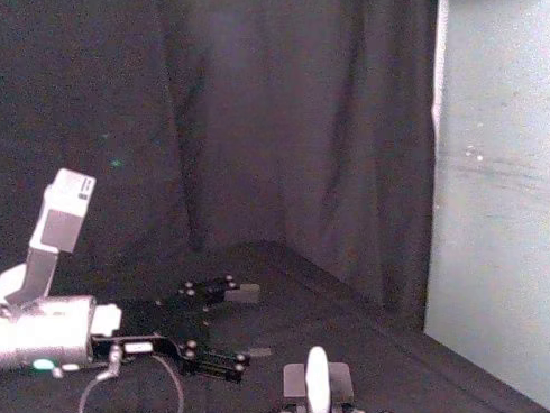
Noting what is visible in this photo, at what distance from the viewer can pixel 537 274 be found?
0.740m

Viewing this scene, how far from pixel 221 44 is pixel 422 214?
0.505 metres

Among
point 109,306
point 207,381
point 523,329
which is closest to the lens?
point 109,306

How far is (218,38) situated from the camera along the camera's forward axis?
0.773 m

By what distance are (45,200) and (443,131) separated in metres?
0.764

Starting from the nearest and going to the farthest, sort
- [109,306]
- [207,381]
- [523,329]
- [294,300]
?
[109,306]
[207,381]
[294,300]
[523,329]

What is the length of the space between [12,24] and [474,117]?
77.6 cm

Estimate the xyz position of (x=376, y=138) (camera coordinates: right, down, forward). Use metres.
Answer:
(0.201, -0.134, 0.873)

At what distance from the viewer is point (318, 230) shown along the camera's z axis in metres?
0.937

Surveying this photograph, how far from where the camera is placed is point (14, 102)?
70.2 cm

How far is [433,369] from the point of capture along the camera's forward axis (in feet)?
1.641

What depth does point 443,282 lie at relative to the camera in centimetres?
92.8

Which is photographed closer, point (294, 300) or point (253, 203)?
point (294, 300)

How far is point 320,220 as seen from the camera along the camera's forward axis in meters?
0.929

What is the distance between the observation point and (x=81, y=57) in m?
0.710

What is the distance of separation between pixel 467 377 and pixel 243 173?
1.763 ft

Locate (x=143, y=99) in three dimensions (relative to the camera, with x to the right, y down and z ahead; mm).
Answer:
(-225, -183, 760)

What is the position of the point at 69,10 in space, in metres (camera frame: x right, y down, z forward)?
(-0.317, -0.301, 0.686)

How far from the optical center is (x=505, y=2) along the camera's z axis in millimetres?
706

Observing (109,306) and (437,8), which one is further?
(437,8)

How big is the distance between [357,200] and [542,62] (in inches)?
15.94

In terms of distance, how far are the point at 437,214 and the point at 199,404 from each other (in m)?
0.643

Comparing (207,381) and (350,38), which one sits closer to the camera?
(207,381)
